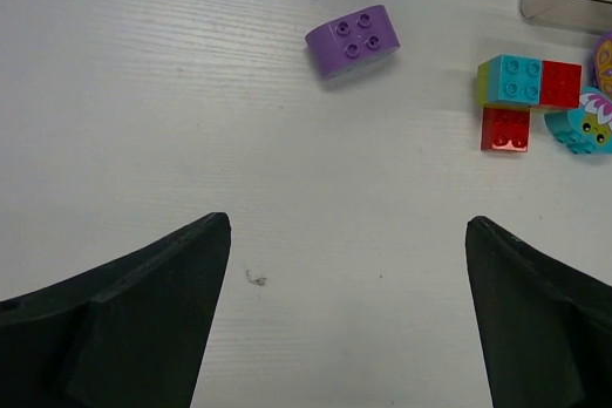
Q: How far is the purple brick at pixel (361, 36) in front of your fingers, counting only the direction they point?
A: approximately 18.8 cm
Q: how far is the purple brick at pixel (361, 36) off the gripper centerline, left or right?
A: right by 0.5 cm
